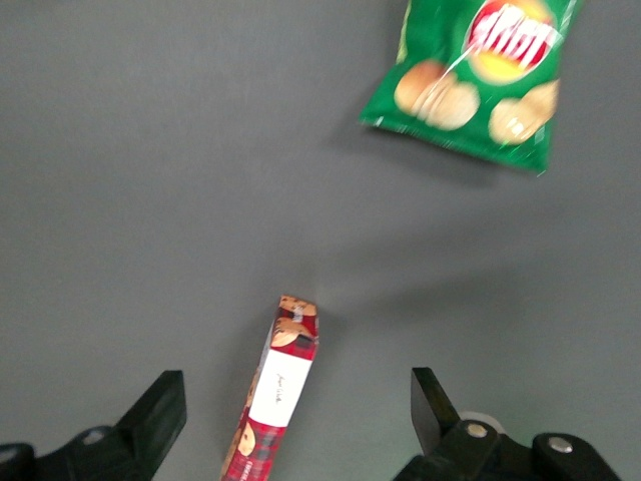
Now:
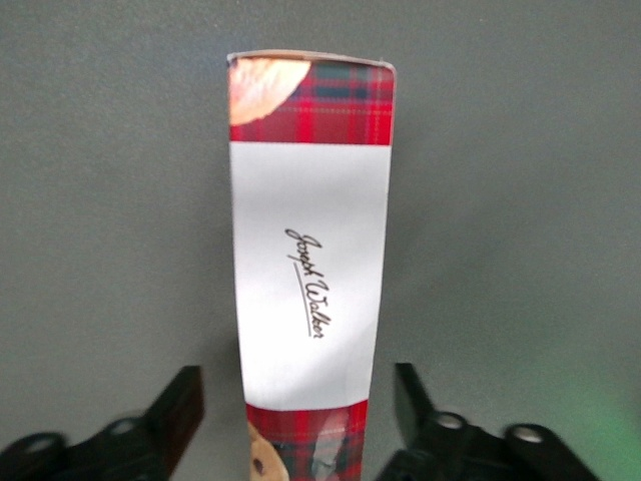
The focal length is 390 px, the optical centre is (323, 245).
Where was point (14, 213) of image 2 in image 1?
[170, 310]
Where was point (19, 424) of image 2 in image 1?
[133, 391]
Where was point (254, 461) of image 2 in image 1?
[239, 436]
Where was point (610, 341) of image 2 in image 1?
[405, 434]
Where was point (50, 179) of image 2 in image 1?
[189, 302]
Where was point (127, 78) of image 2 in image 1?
[233, 277]
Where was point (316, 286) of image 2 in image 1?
[277, 388]
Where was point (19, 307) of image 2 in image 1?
[155, 344]
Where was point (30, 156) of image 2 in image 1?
[185, 292]
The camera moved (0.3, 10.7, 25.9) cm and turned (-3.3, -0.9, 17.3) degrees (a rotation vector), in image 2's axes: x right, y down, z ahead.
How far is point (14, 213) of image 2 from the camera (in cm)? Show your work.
Match in image 1: (170, 310)
Lens distortion: small
Corrected for the turn = (170, 310) rotated by (3.3, 0.9, -17.3) degrees = (201, 328)
Disparity in x = 201 - 14 = 187 px
Pixels from centre = 201 - 323 = -122 px
Depth = (focal length * move right - pixels from centre * move ahead) / disparity = (390 * 0.3 - (-122) * 25.9) / 187 = (117 - (-3159.8)) / 187 = 3276.8 / 187 = 17.5 cm
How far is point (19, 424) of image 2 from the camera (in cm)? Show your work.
Match in image 1: (133, 391)
Lens distortion: small
Corrected for the turn = (133, 391) rotated by (3.3, 0.9, -17.3) degrees = (192, 412)
Disparity in x = 192 - 19 = 173 px
Pixels from centre = 192 - 323 = -131 px
Depth = (focal length * move right - pixels from centre * move ahead) / disparity = (390 * 0.3 - (-131) * 25.9) / 173 = (117 - (-3392.9)) / 173 = 3509.9 / 173 = 20.3 cm
